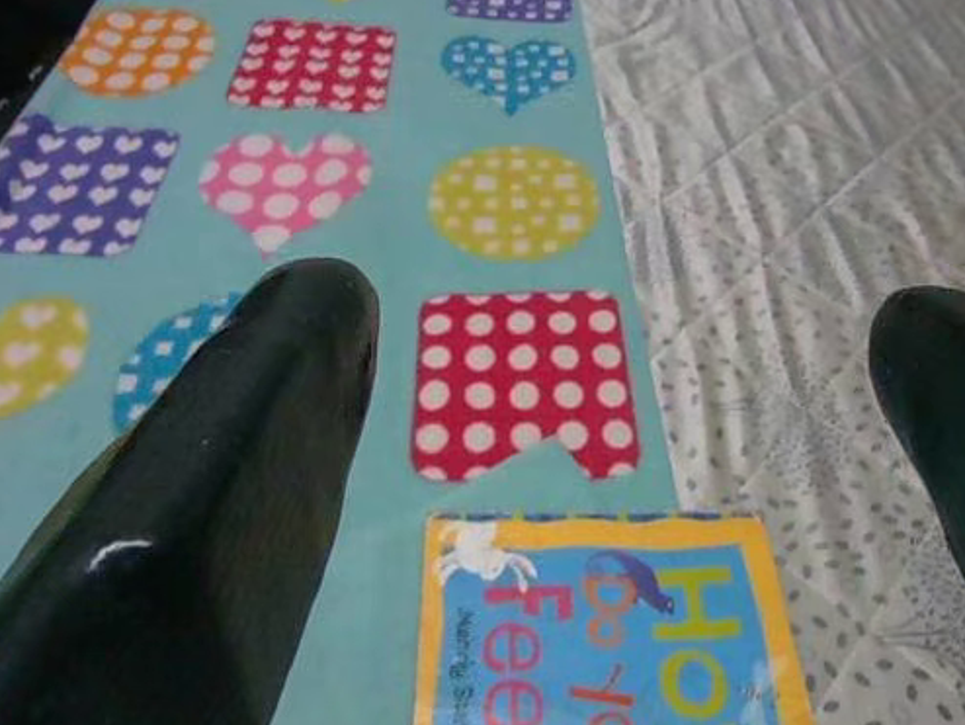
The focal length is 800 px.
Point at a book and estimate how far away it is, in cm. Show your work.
Position in the image: (614, 630)
Endpoints: (420, 624), (788, 624)
Size in the image = 788 − 420 = 368 px
Actual size ≈ 18.0 cm
Distance from the camera = focal length × actual size / size in the image = 800 × 18.0 / 368 = 39.1 cm
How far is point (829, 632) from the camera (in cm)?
41.1
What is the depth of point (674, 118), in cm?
71.5
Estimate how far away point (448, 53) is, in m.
0.74
